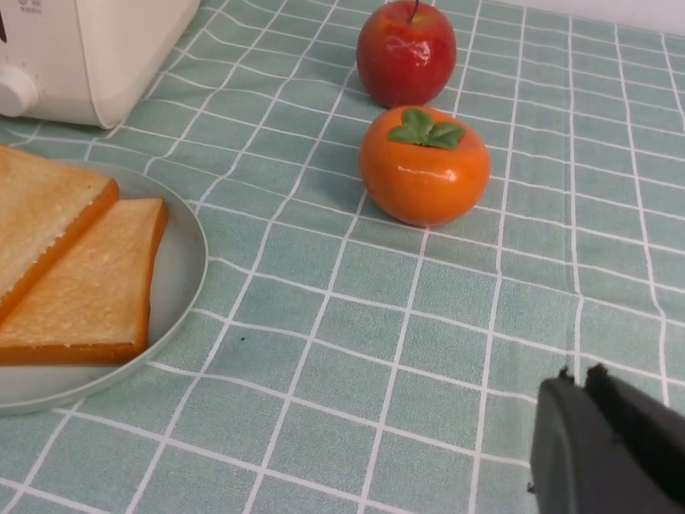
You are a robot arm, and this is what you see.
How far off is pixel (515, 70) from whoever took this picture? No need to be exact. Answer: 61 centimetres
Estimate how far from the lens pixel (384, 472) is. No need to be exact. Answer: 30 centimetres
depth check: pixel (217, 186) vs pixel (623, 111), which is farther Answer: pixel (623, 111)
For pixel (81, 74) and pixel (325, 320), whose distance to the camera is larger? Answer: pixel (81, 74)
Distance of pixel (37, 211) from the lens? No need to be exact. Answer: 36 centimetres
